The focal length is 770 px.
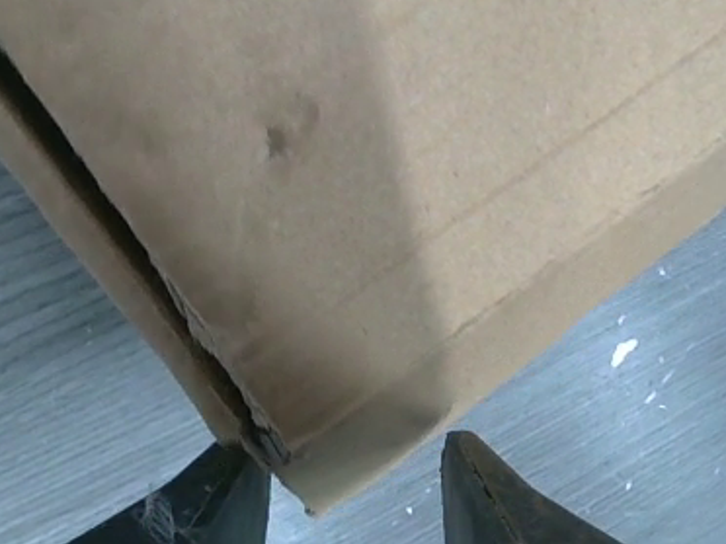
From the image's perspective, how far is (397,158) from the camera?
12.2cm

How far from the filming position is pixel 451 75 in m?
0.122

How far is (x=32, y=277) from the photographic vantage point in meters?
0.148

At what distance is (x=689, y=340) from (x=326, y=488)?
15.9cm

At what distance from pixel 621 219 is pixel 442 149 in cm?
4.5

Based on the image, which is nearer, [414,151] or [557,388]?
[414,151]

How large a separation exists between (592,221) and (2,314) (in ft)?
0.375

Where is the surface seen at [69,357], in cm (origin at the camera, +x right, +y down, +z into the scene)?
(-6.1, 1.8, 15.7)

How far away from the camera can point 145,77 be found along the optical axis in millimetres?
100

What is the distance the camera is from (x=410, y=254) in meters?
0.128

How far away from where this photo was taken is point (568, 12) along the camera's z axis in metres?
0.127

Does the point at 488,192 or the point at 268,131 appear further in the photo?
the point at 488,192

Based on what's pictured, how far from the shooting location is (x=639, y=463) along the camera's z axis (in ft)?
0.873

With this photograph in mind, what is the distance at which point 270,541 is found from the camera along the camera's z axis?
203 millimetres

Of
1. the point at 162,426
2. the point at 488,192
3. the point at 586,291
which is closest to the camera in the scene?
the point at 488,192

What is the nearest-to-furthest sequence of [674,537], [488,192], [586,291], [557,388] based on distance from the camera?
[488,192]
[586,291]
[557,388]
[674,537]

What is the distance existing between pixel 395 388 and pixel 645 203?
61 mm

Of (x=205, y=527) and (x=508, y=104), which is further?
(x=508, y=104)

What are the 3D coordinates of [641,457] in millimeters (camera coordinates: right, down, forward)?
(99, 66, 266)

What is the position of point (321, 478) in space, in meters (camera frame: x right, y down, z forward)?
(-0.008, 0.039, 0.140)

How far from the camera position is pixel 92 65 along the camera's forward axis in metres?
0.097

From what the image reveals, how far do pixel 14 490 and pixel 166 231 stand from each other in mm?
91

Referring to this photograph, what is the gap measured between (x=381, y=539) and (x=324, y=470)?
9.5cm
